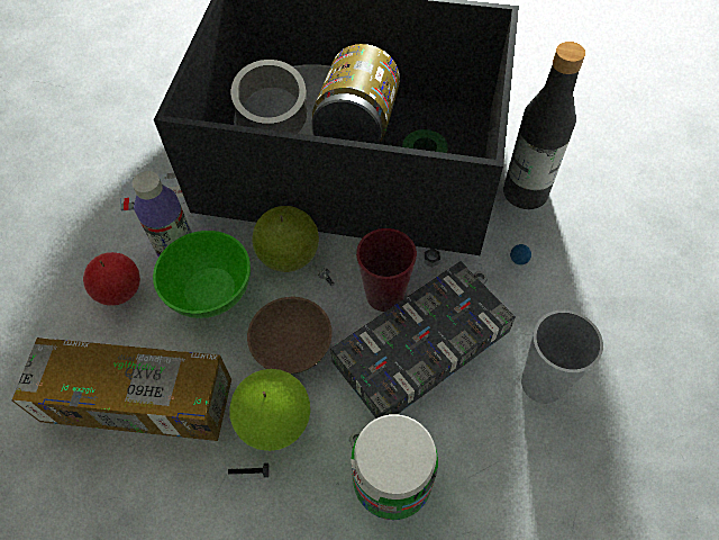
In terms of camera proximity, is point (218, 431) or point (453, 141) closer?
point (218, 431)

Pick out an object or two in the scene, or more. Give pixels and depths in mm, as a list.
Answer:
- ball [520, 254]: 793 mm
- bowl [290, 334]: 763 mm
- bottle [158, 210]: 739 mm

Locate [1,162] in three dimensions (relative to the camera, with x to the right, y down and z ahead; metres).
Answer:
(-0.498, -0.149, 0.913)

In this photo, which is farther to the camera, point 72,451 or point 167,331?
point 167,331

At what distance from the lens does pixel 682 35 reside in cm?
102.6

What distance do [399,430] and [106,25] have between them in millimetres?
836

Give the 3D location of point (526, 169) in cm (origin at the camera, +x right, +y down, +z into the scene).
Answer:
(20.2, -12.2, 79.6)

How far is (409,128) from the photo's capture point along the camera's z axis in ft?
3.048

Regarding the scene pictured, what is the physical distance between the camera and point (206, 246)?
2.631 feet

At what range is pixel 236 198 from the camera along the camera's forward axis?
814mm

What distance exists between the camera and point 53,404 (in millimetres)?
656

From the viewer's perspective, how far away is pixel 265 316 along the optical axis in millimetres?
761

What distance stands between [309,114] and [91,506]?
0.567m

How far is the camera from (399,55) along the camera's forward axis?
2.942 ft

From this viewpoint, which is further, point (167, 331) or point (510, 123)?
point (510, 123)

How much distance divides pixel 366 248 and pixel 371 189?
0.223ft

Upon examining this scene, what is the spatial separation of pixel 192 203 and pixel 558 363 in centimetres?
48.8

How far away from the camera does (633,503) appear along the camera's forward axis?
2.176ft
